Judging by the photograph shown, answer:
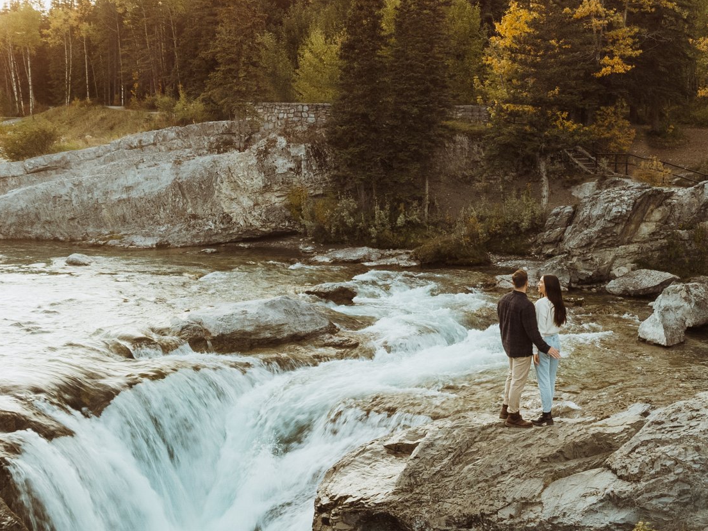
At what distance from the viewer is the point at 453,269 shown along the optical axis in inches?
1173

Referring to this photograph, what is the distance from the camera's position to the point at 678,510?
24.1 ft

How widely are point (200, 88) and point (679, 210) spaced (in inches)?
1602

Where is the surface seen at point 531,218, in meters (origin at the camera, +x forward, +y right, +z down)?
(32.59, 8.50, -2.27)

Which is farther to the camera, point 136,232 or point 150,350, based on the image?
point 136,232

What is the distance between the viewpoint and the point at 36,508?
1044cm

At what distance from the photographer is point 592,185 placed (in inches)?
1307

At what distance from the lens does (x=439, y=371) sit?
1651 centimetres

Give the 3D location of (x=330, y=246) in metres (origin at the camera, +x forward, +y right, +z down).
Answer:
(35.72, -1.04, -0.97)

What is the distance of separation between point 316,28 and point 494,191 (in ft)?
69.0

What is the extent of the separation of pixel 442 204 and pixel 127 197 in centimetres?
1664

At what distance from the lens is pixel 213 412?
47.5ft

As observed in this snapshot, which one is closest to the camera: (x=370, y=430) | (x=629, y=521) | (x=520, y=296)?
(x=629, y=521)

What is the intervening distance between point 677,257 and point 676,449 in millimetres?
21349

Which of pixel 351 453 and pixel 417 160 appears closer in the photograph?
pixel 351 453

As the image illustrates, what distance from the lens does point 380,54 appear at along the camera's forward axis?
3439 cm

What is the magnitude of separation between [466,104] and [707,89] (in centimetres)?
1440

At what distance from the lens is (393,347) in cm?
1799

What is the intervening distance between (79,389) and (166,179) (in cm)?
2734

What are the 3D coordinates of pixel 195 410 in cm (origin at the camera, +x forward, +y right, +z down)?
(1424, -300, 282)

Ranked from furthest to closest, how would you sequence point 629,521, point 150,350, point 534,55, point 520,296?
1. point 534,55
2. point 150,350
3. point 520,296
4. point 629,521

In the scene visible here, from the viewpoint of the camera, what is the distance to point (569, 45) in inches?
1318

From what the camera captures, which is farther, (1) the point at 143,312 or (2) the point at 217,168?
(2) the point at 217,168
